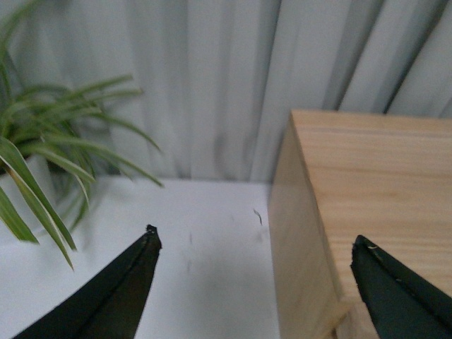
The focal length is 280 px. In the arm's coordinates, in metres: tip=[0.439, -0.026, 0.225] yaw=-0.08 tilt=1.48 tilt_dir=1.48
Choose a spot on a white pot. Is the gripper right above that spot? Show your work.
White pot: at (37, 162)
Spot straight below the gripper: below the picture
Gap right in the picture ≈ -0.274 m
Gap up in the picture ≈ 0.273 m
Picture right, in the arm's axes = (cos(yaw), sin(yaw)) = (cos(-0.08), sin(-0.08)) = (0.997, -0.080)
Picture up, in the arm's axes = (-sin(yaw), cos(yaw)) = (0.080, 0.997)
Move = gap right * picture right + gap up * picture up = -0.274 * (0.997, -0.080) + 0.273 * (0.080, 0.997) = (-0.251, 0.294) m
New position = tip + move = (0.439, -0.026) + (-0.251, 0.294) = (0.188, 0.268) m
Length of the move = sqrt((-0.251)^2 + 0.294^2) = 0.387 m
Lined up (within 0.02 m)? 0.387 >= 0.02, so no
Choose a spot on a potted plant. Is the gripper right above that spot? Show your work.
Potted plant: at (39, 114)
Spot straight below the gripper: below the picture
Gap right in the picture ≈ -0.281 m
Gap up in the picture ≈ 0.325 m
Picture right, in the arm's axes = (cos(yaw), sin(yaw)) = (cos(-0.08), sin(-0.08)) = (0.997, -0.080)
Picture up, in the arm's axes = (-sin(yaw), cos(yaw)) = (0.080, 0.997)
Move = gap right * picture right + gap up * picture up = -0.281 * (0.997, -0.080) + 0.325 * (0.080, 0.997) = (-0.254, 0.347) m
New position = tip + move = (0.439, -0.026) + (-0.254, 0.347) = (0.185, 0.321) m
Length of the move = sqrt((-0.254)^2 + 0.347^2) = 0.430 m
Lined up (within 0.02 m)? 0.430 >= 0.02, so no
